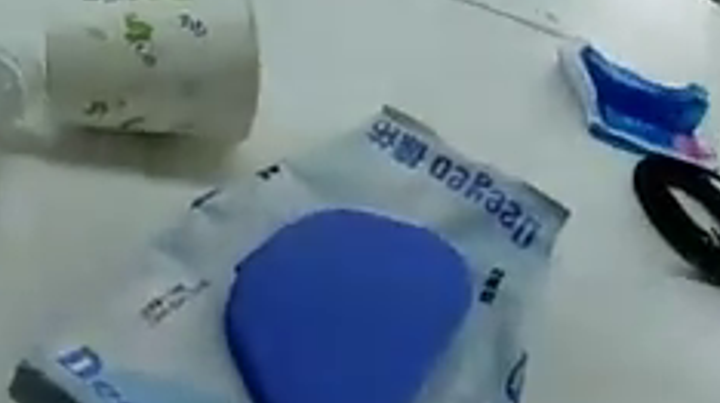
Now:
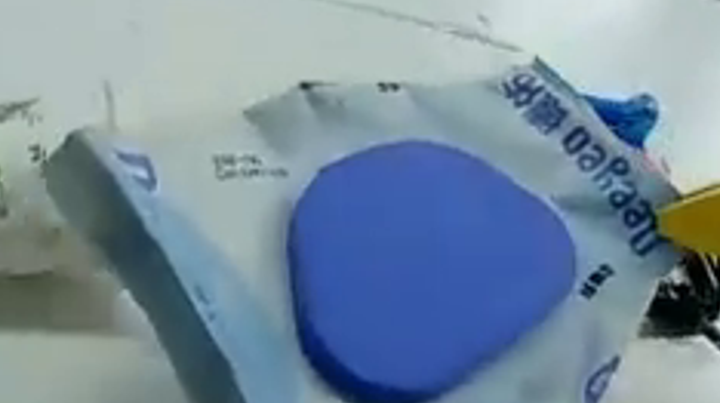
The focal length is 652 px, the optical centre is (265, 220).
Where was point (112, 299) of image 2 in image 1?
[224, 157]
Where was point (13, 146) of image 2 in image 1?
[165, 14]
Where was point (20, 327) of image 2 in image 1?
[143, 176]
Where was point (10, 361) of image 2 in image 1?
[133, 199]
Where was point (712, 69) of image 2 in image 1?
out of view
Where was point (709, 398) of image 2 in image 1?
out of view
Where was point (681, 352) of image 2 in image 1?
out of view
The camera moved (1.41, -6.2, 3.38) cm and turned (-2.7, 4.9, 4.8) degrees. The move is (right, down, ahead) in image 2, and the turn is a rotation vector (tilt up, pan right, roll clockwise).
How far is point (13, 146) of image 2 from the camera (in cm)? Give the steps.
Same point in image 1: (165, 14)
Lens distortion: too large to triangulate
Estimated depth ~ 19.4 cm
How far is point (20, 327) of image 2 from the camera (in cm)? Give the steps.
Same point in image 1: (143, 176)
Lens distortion: too large to triangulate
Estimated depth ~ 21.5 cm
